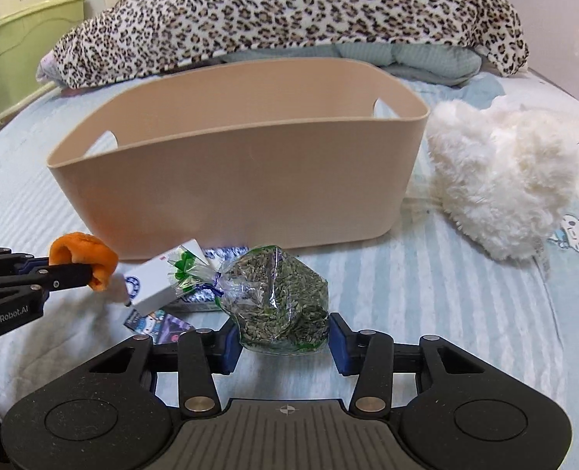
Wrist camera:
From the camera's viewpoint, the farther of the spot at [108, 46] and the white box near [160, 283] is the spot at [108, 46].
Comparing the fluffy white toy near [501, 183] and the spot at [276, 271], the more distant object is the fluffy white toy near [501, 183].
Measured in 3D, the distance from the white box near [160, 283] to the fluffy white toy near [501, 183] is 10.6 inches.
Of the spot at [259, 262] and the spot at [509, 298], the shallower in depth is the spot at [259, 262].
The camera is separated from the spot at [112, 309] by 7.8 inches.
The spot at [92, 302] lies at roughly 7.9 inches from the camera.
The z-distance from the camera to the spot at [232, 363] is 3.8 inches.
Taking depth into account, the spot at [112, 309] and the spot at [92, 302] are 1.0 inches apart.
